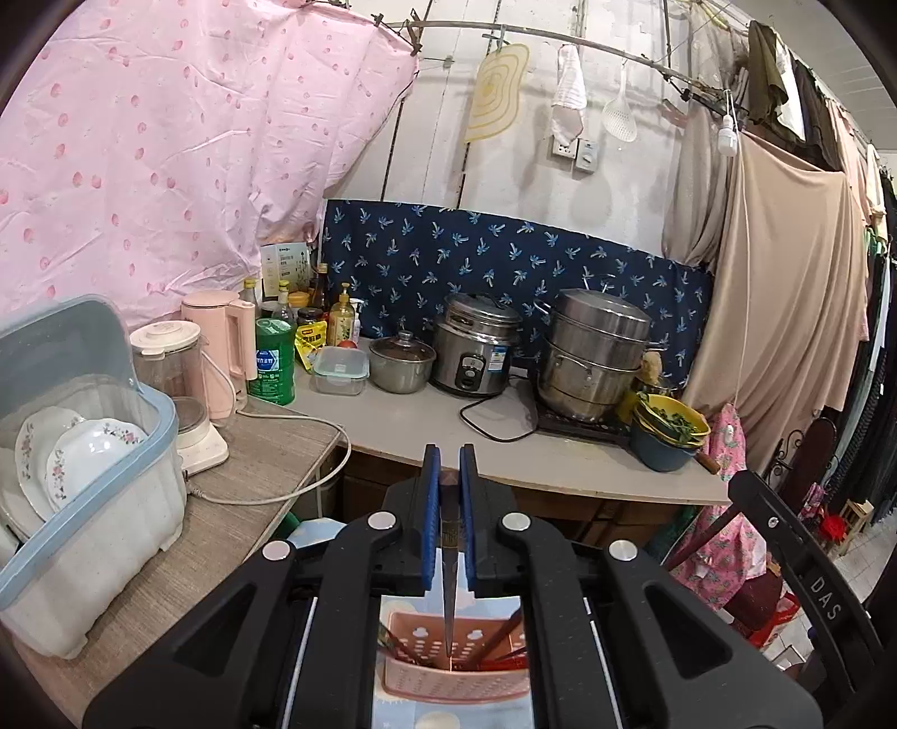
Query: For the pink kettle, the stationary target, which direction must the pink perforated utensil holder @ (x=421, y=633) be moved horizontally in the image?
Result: left
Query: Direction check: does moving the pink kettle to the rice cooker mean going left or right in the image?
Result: right
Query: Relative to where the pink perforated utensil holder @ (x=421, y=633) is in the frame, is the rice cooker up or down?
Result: up
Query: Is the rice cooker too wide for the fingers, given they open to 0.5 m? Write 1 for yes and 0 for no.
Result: 0
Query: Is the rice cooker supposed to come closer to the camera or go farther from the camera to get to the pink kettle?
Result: closer
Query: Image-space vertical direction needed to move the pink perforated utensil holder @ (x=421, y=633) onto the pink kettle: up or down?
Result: up
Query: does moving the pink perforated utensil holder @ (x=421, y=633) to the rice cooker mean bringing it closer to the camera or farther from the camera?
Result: farther
